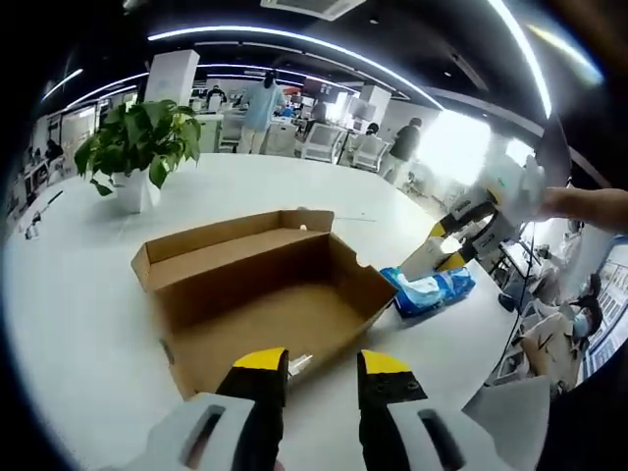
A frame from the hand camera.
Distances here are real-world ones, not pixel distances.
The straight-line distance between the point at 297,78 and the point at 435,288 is 6.3m.
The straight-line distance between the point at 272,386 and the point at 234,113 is 3.3m.
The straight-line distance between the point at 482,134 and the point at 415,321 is 4.8m.
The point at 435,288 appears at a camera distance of 0.4m.
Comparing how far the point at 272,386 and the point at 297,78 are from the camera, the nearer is the point at 272,386.
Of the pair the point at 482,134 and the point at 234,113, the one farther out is the point at 482,134.
